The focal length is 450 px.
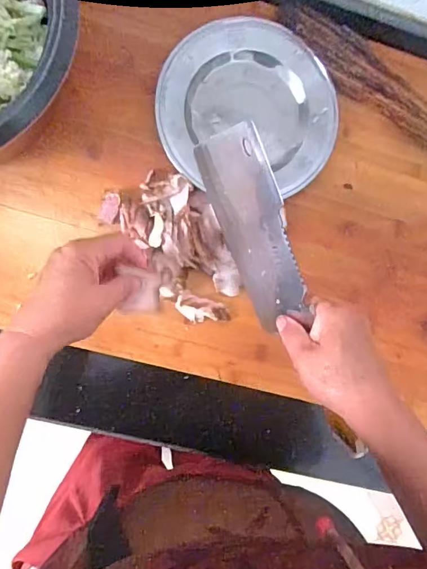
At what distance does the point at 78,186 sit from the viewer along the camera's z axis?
506 millimetres

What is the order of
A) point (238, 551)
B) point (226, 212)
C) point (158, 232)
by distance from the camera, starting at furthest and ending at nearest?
point (158, 232) > point (226, 212) > point (238, 551)

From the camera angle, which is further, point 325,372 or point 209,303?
point 209,303

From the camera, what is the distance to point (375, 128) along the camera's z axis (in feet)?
1.832

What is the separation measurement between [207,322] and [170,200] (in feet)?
0.475

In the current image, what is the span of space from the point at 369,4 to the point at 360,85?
0.099 m

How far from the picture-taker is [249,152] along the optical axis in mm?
351

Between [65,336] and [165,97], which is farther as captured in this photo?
[165,97]

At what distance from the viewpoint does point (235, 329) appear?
0.523 metres

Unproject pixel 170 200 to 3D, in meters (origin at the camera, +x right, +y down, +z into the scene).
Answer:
(-0.048, -0.093, 0.497)

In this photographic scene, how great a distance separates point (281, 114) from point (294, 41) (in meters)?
0.082

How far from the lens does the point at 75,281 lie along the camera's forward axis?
35.7 cm

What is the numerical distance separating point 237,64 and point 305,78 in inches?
3.29

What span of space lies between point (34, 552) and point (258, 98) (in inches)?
22.36

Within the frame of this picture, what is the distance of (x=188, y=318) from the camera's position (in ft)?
1.690

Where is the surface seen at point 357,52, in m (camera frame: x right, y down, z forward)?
(0.172, -0.277, 0.536)

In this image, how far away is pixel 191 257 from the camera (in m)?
0.501

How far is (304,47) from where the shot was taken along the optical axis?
531 millimetres

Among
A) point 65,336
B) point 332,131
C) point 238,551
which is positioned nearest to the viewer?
point 238,551

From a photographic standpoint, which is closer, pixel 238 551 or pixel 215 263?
pixel 238 551

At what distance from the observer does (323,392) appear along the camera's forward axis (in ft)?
1.146

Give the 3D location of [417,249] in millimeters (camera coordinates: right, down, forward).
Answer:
(255, -43, 561)

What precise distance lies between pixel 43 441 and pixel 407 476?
0.628 metres
